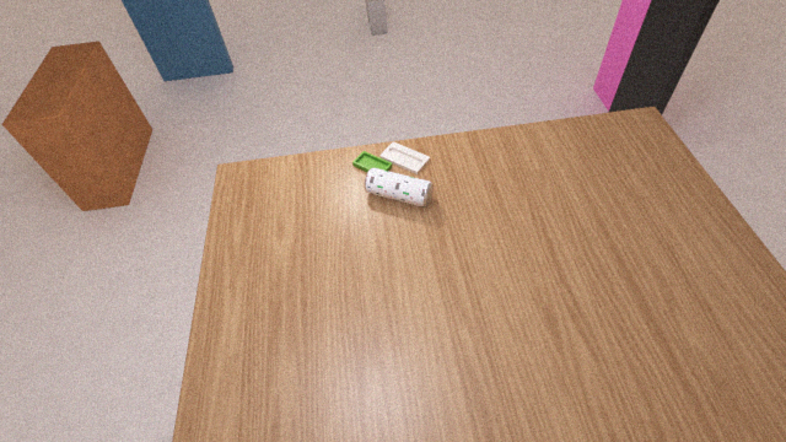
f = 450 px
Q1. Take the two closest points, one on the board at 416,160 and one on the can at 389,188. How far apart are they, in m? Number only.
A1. 0.05

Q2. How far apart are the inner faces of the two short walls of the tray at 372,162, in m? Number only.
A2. 0.07

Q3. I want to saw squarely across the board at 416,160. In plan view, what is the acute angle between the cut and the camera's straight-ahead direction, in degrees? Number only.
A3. 34

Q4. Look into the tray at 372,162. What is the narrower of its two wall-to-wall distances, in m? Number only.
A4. 0.03

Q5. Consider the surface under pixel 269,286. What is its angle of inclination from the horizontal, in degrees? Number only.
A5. 0

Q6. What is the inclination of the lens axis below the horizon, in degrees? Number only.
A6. 51

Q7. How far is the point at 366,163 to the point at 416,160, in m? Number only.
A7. 0.11

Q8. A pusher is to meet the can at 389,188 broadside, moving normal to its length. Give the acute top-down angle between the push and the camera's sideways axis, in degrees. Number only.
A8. 64

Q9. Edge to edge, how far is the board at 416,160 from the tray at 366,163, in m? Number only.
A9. 0.01

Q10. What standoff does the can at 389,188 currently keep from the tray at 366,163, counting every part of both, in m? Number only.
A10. 0.01

